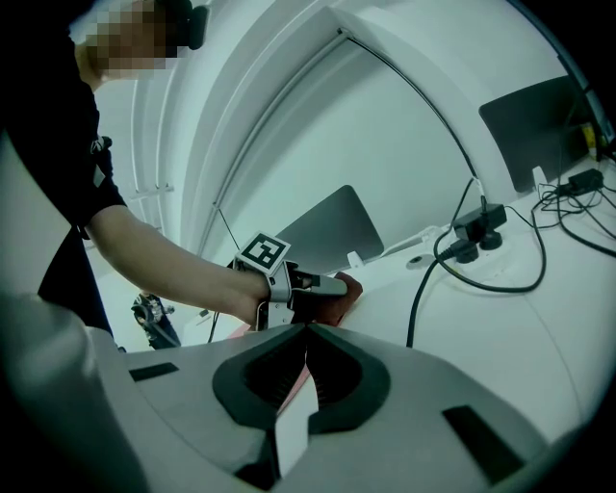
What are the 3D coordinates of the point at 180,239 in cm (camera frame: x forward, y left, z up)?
(193.4, 207.3, 16.6)

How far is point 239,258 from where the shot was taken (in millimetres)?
205

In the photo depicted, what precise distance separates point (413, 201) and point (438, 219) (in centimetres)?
12.9

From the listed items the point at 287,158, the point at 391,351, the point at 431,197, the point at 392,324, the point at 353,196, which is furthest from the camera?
the point at 287,158

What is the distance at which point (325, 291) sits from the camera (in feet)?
0.782

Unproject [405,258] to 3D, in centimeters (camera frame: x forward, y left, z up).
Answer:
(33.4, -25.3, -2.3)

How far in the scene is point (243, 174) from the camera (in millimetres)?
1026

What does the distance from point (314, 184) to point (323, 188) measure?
0.061m

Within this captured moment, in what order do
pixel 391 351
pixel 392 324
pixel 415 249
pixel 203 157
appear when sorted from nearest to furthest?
pixel 391 351 < pixel 392 324 < pixel 415 249 < pixel 203 157

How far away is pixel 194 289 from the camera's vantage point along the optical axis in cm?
17.2

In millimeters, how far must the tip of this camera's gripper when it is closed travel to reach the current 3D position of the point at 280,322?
111

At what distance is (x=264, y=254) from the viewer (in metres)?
0.215

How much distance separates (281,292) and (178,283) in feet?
0.500

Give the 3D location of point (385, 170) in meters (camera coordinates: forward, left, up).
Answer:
(0.536, -0.333, 0.336)

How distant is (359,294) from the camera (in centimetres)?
27.1

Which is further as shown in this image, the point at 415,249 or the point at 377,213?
the point at 377,213

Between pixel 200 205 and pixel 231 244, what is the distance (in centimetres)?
54.4

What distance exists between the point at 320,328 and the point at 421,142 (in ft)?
2.379

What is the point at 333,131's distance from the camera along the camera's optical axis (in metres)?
0.581

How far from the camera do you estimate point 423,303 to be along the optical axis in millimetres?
173

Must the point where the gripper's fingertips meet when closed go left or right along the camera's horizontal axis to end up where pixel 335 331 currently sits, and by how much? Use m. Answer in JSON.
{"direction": "right", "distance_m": 0.026}

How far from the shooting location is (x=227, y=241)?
1572 millimetres

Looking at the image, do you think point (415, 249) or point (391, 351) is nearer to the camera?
point (391, 351)

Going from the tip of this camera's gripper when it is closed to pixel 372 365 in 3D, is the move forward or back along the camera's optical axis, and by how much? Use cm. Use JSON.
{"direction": "back", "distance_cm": 5.5}

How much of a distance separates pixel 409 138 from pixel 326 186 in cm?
43.7

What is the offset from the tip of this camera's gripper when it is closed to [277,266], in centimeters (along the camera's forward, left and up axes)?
(10.6, 3.7, 2.8)

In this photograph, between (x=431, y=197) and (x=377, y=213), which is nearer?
(x=431, y=197)
